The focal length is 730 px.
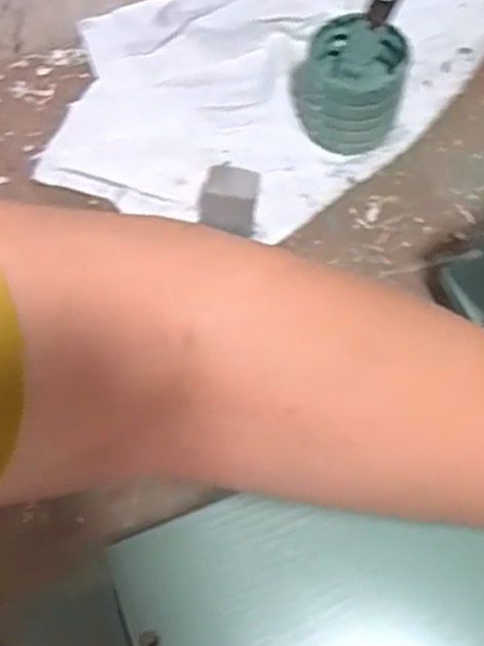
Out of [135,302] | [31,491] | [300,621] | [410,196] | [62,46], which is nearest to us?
[135,302]

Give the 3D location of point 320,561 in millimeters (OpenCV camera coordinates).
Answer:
(34, 100, 307)

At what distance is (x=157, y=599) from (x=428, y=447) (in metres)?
0.158

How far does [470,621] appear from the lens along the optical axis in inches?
11.50

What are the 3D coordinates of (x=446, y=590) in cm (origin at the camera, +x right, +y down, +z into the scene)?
(8.5, 11.0, 29.7)

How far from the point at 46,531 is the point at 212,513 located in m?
0.127

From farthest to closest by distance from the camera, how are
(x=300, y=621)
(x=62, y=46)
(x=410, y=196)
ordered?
(x=62, y=46)
(x=410, y=196)
(x=300, y=621)

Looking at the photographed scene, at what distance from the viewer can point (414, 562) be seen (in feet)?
0.991

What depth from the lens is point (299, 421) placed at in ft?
0.615

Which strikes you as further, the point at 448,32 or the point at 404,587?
the point at 448,32

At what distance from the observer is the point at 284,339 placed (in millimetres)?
178

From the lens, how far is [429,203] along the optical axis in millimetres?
484

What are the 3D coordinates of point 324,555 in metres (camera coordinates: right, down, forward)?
(0.035, 0.098, 0.307)

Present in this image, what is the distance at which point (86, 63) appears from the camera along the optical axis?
53.5 cm

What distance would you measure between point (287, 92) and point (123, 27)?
5.33 inches

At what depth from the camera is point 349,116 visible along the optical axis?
18.21 inches

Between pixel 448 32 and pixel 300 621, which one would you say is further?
pixel 448 32

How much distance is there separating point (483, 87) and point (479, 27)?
43mm

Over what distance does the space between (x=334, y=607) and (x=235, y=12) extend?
389mm

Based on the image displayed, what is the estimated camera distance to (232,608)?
0.302 m

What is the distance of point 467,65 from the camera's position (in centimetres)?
51.0

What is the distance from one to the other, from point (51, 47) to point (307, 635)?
452mm
